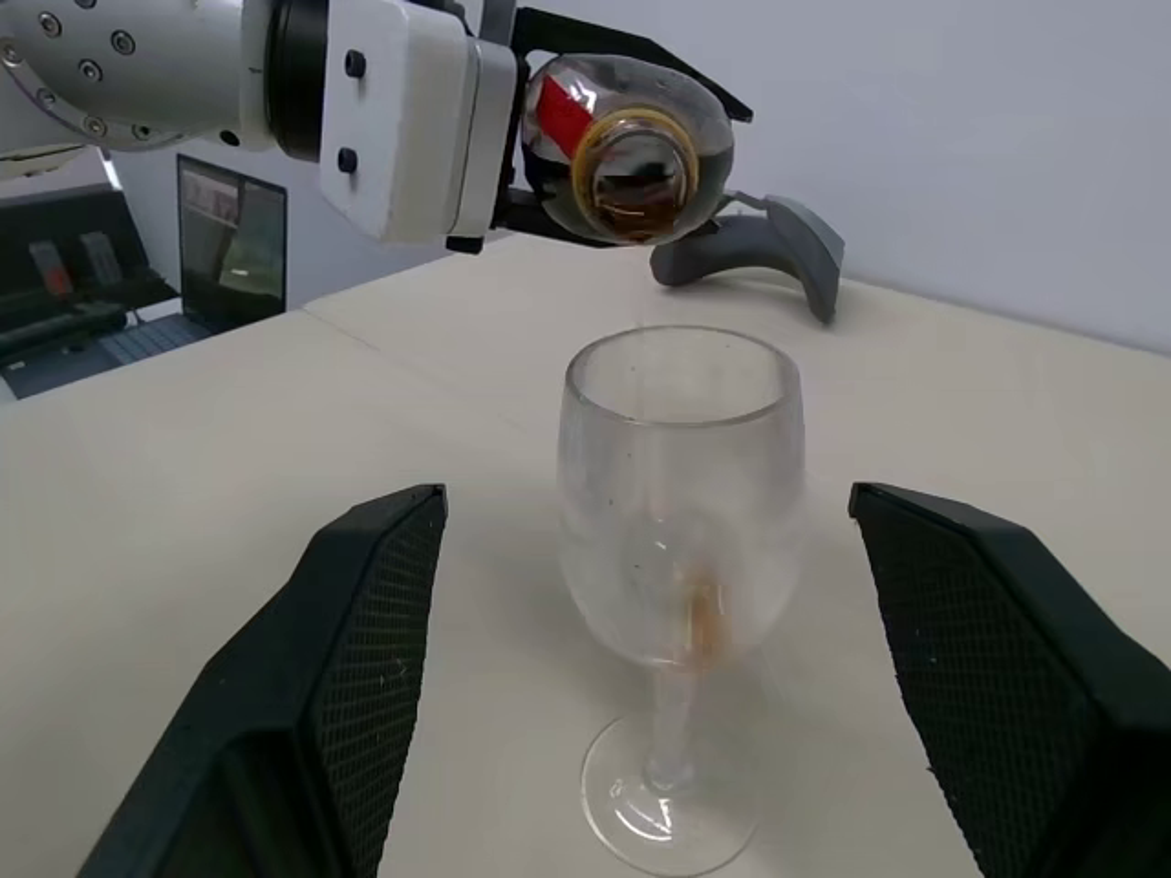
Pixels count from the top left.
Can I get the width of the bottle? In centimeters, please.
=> 4.8 centimeters
